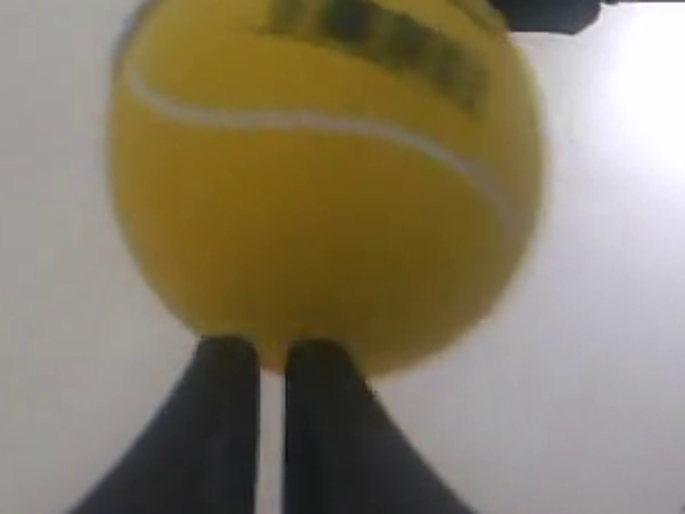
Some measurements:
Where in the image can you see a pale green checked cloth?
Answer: not in view
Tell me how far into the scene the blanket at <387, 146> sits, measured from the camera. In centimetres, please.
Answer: blanket not found
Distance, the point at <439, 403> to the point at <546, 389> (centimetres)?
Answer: 3.9
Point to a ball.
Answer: <327, 156>
